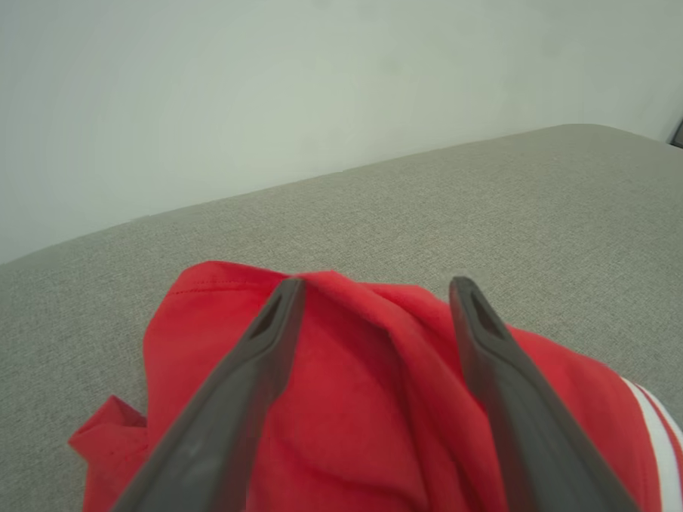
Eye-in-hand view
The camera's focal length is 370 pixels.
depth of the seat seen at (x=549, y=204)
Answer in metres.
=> About 0.352 m from the camera.
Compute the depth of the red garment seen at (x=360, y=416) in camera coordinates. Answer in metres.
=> 0.144 m or so.
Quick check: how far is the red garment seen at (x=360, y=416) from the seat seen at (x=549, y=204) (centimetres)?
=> Around 31.1 cm, point to point.
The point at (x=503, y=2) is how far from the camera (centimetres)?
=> It's roughly 44.2 cm from the lens.
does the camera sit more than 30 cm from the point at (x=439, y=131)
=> Yes
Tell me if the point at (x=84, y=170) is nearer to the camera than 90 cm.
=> Yes
